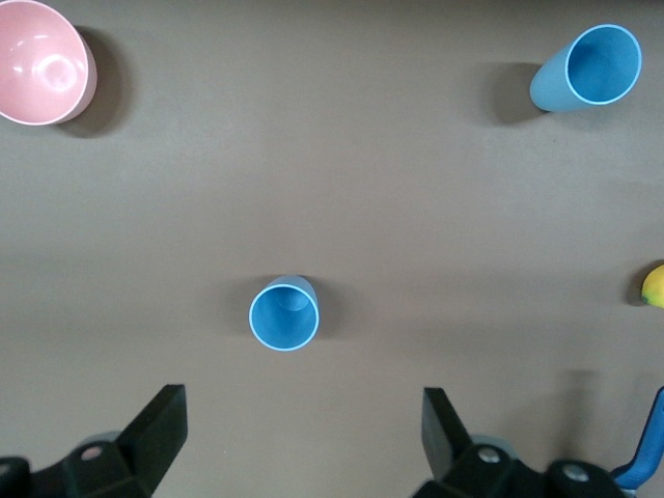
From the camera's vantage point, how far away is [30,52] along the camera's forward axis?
486mm

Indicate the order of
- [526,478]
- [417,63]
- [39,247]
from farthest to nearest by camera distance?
1. [39,247]
2. [417,63]
3. [526,478]

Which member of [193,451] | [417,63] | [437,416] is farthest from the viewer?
[193,451]

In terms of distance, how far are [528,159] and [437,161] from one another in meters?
0.12

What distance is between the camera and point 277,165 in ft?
1.72

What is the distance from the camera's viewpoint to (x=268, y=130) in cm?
51.6

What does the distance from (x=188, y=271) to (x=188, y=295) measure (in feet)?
0.11

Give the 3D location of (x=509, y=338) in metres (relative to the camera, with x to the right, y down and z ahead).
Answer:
(0.245, 0.123, 0.560)

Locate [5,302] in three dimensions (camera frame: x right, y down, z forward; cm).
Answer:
(-46.0, 7.2, 55.5)

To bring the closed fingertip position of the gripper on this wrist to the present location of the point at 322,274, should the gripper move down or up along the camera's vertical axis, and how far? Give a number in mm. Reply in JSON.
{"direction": "up", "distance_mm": 28}

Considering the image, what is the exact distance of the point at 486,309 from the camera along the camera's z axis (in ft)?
1.81

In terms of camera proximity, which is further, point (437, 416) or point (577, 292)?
point (577, 292)

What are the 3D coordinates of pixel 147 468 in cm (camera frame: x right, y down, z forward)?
(-5.6, 6.5, 11.9)

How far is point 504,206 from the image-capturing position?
53.0cm

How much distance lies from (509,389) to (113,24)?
2.359 feet

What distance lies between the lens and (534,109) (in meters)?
0.51

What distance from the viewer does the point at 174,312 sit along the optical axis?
556mm

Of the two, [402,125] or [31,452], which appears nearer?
[402,125]

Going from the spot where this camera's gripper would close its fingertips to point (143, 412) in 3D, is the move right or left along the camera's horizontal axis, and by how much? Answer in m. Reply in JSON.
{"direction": "left", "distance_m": 0.050}

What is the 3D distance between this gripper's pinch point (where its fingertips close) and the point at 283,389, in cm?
43.8

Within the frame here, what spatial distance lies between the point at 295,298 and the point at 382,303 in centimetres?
11.9

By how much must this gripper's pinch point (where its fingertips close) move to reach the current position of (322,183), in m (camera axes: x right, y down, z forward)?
(-0.006, -0.148, 0.363)

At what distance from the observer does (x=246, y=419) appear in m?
0.58

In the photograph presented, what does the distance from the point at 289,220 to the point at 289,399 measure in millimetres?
259

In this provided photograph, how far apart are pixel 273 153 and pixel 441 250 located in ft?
0.84

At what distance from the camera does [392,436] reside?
58.5cm

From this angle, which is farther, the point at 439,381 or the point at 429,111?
the point at 439,381
